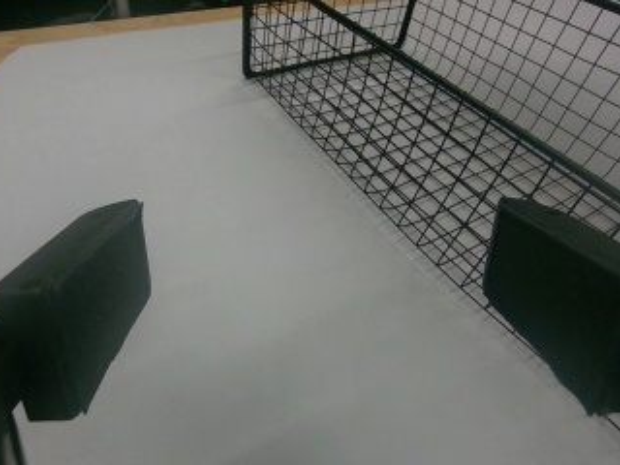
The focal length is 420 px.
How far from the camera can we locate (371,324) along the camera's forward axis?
6.88 inches

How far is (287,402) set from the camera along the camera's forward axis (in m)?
0.149

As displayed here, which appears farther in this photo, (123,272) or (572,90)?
(572,90)

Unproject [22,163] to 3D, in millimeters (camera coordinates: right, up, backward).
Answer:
(-152, 36, -214)

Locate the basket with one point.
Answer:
[481, 124]

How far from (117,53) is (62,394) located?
30.8 cm

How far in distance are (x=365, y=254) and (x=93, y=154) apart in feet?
0.514

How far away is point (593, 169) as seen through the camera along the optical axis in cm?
27.2

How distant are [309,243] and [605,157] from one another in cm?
21.6

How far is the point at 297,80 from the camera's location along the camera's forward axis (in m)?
0.303

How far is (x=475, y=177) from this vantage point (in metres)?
0.250

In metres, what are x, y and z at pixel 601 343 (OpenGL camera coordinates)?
(0.047, -0.018, -0.070)

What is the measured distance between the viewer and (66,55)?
295 millimetres

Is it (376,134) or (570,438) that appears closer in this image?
(570,438)

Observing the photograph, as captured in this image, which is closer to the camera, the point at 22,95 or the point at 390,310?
the point at 390,310

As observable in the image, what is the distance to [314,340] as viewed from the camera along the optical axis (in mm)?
167

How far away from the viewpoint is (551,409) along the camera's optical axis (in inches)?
6.28

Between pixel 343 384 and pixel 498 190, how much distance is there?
151 mm
